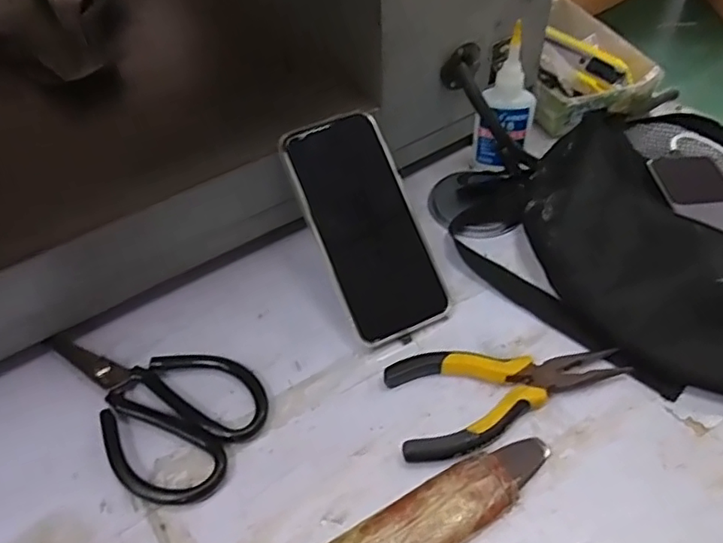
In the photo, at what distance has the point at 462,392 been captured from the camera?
395 millimetres

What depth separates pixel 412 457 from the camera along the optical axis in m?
0.36

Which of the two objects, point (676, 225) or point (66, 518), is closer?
point (66, 518)

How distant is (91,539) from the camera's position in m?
0.35

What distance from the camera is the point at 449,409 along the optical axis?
38.7 cm

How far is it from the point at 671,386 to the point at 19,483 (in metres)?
0.42

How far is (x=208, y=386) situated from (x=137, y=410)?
4.7 centimetres

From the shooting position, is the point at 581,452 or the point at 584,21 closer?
the point at 581,452

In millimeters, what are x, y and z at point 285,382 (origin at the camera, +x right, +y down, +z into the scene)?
(-52, 76, 409)

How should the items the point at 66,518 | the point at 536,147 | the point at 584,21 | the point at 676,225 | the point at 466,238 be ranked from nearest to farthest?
the point at 66,518, the point at 676,225, the point at 466,238, the point at 536,147, the point at 584,21

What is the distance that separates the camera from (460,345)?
0.42 m

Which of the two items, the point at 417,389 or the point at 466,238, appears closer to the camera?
the point at 417,389

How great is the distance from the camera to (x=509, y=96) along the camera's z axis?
1.626 feet

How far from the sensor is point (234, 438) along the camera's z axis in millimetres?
382

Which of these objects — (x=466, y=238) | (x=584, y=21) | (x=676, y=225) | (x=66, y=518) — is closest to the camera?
(x=66, y=518)

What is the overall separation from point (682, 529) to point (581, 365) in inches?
4.31

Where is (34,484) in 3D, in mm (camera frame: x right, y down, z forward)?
(-203, 132, 369)

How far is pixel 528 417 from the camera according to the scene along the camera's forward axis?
15.12 inches

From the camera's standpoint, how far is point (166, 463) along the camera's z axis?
37.1 centimetres

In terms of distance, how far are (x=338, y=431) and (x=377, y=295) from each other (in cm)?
10.0

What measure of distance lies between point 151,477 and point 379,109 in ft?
1.01

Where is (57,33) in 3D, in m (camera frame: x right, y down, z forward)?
(-0.276, -0.216, 0.540)

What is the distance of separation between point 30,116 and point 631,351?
51.3cm
